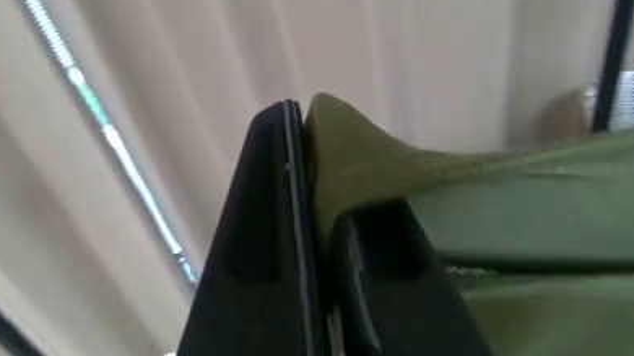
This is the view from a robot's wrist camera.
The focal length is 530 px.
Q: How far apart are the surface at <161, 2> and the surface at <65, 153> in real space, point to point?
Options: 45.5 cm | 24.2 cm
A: 24.2 cm
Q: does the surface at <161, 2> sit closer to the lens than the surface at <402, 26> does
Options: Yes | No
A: Yes
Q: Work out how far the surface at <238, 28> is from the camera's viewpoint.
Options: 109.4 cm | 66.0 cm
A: 66.0 cm
